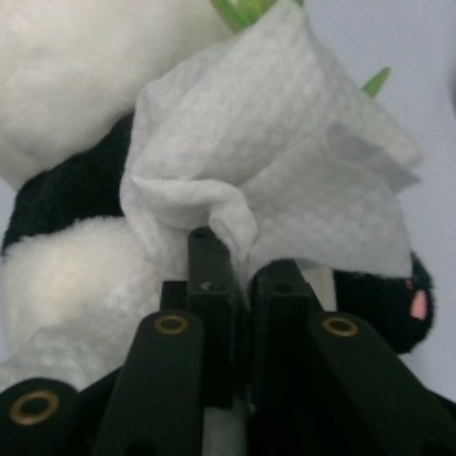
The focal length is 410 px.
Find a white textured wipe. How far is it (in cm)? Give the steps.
Pixel: (272, 156)
Opposite edges: (133, 139), (407, 139)
Apparent size = 407 - 133 = 274 px
Real size ~ 7.2 cm
Depth = focal length * real size / apparent size = 410 * 7.2 / 274 = 10.8 cm
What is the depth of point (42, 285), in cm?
11.1
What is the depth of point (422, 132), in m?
0.248
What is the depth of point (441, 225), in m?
0.236
